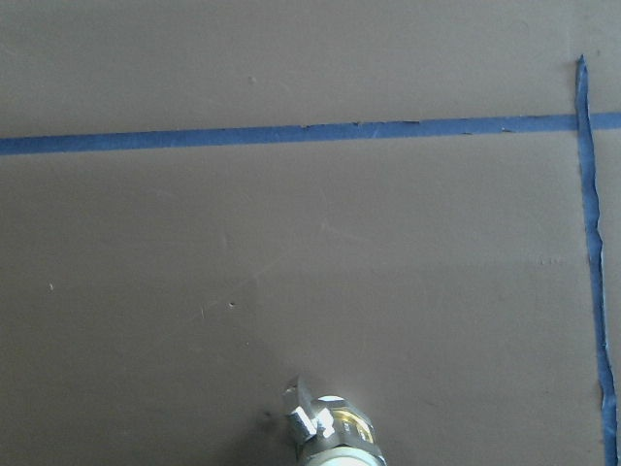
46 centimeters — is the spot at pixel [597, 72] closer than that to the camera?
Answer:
Yes
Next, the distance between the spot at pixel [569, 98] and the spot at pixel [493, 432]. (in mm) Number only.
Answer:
201
